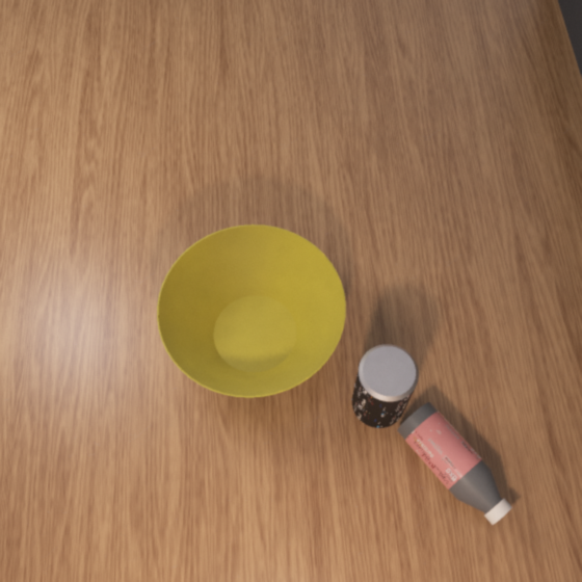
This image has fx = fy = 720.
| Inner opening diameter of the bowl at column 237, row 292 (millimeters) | 222 |
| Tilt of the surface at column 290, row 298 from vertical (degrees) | 37 |
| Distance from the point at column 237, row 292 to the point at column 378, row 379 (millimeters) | 256 |
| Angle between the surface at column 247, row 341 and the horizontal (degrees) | 0 |
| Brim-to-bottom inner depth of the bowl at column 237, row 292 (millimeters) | 85 |
